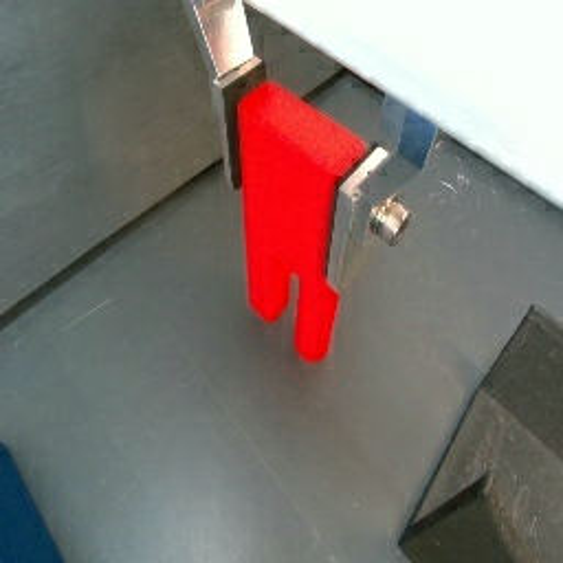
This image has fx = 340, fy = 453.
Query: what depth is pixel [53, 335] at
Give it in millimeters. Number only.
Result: 199
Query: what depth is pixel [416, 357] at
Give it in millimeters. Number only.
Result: 197
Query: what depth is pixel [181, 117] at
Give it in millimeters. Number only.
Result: 245
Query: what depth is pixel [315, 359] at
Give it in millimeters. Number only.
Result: 192
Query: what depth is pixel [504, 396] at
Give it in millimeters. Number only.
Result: 176
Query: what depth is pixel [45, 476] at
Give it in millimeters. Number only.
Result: 164
